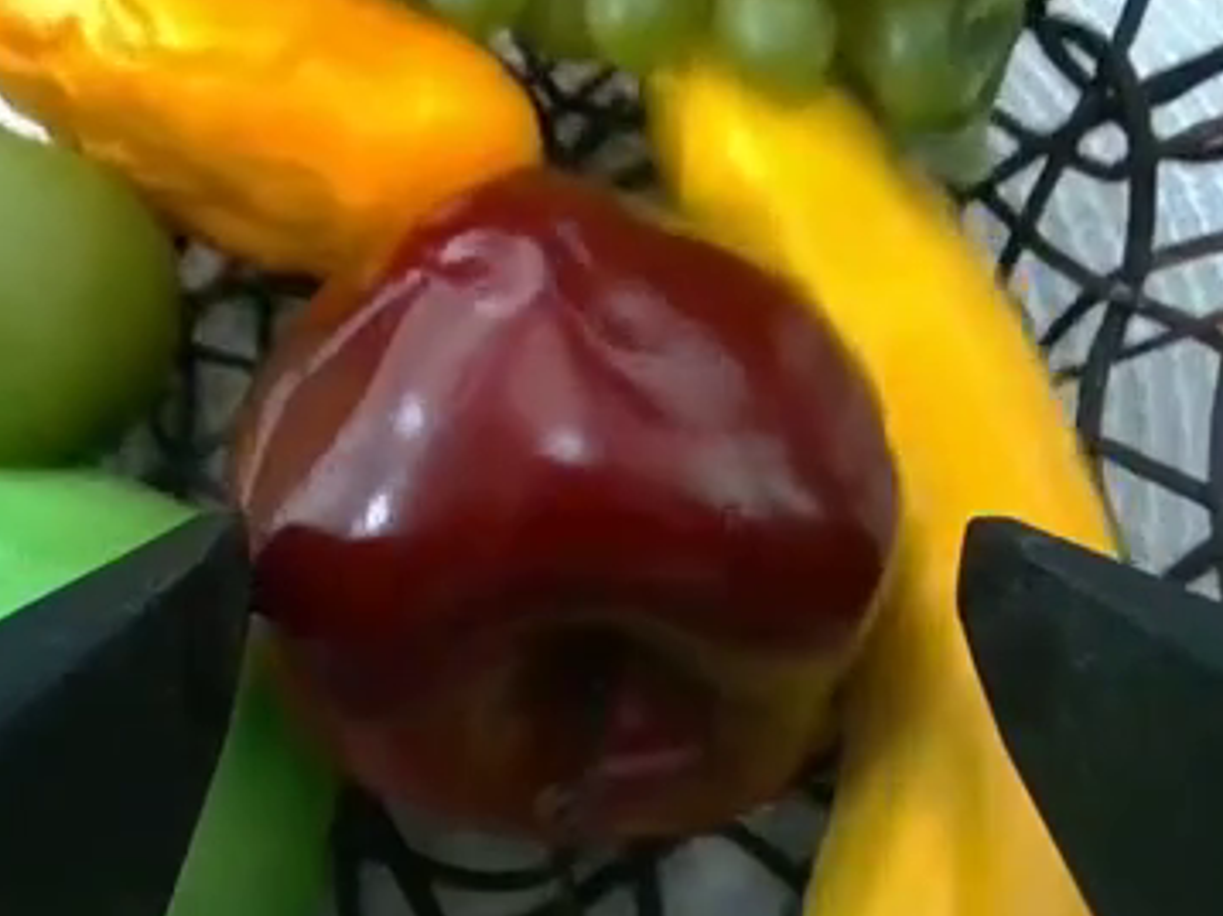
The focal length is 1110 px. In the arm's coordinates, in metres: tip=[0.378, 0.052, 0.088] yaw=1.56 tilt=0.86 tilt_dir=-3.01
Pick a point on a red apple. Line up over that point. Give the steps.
Red apple: at (555, 514)
Going straight down, the gripper lands at: (614, 562)
Error right in the image ~ -0.004 m
Error up in the image ~ 0.000 m
Image right, in the arm's axes = (cos(yaw), sin(yaw)) = (cos(1.56), sin(1.56)) = (0.011, 1.000)
Image up, in the arm's axes = (-sin(yaw), cos(yaw)) = (-1.000, 0.011)
Move = error right * image right + error up * image up = -0.004 * (0.011, 1.000) + 0.000 * (-1.000, 0.011) = (0.000, -0.004) m
Target = tip + move = (0.378, 0.052) + (0.000, -0.004) = (0.378, 0.048) m
Length of the move = sqrt(0.000**2 + (-0.004)**2) = 0.004 m
Lined up before moving (within 0.02 m)? 0.004 < 0.02, so yes
